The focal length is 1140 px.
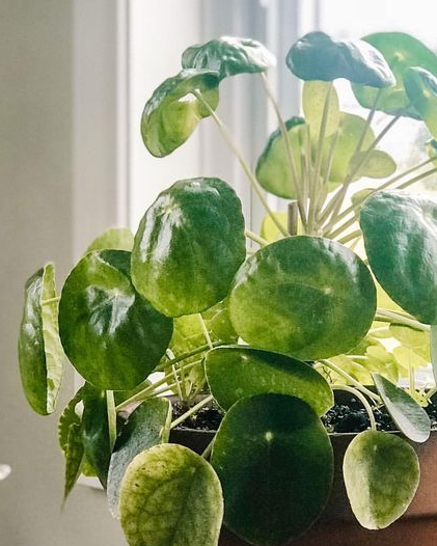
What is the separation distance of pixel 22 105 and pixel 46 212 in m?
0.14

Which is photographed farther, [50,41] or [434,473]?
[50,41]

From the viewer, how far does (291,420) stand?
2.29ft

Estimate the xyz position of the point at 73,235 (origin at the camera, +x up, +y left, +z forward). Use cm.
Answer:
(5, 18, 138)

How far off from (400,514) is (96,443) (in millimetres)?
223

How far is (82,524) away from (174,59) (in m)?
0.58

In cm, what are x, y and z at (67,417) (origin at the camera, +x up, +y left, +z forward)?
(-11, 11, 84)

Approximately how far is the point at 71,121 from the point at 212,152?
18cm

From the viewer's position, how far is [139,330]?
73cm

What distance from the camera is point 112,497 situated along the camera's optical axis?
0.76m

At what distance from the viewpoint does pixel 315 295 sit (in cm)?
68

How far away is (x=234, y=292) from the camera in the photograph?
2.27ft

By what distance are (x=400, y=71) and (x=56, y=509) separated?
0.81 meters

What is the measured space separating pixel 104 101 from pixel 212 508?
75 centimetres

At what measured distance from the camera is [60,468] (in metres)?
1.42

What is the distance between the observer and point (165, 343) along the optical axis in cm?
73

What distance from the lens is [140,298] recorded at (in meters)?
0.73

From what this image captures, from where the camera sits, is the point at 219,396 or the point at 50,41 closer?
the point at 219,396

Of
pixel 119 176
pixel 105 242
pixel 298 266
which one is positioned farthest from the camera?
pixel 119 176

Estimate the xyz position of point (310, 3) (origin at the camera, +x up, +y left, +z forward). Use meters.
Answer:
(0.33, -0.11, 1.39)

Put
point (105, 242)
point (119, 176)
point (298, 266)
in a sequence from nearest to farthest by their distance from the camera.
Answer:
point (298, 266) < point (105, 242) < point (119, 176)

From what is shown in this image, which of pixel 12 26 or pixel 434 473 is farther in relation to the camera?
pixel 12 26

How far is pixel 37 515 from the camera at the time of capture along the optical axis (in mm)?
1449
